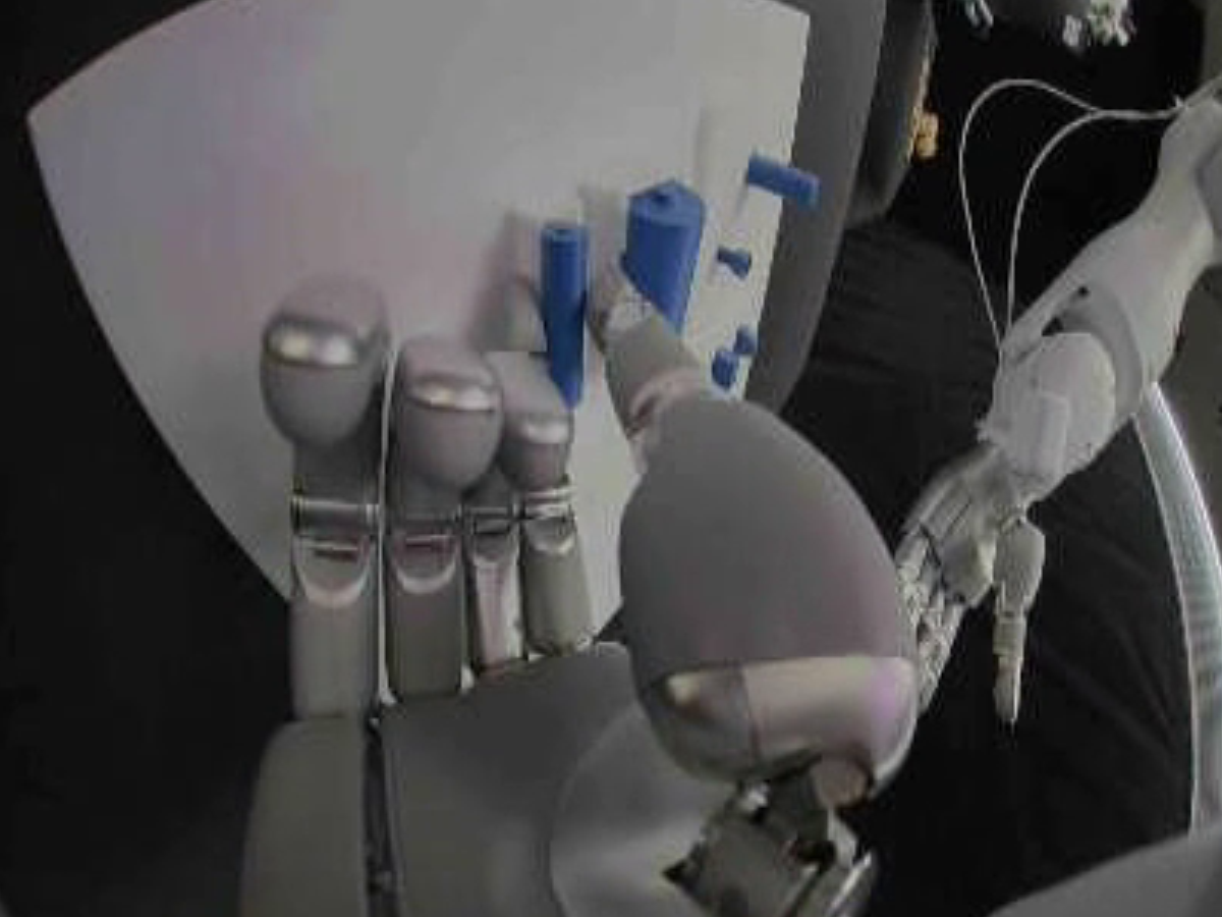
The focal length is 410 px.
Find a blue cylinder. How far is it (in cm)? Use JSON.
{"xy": [664, 221], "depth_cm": 13.6}
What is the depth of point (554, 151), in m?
0.129
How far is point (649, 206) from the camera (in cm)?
14.0
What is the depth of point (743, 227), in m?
0.258
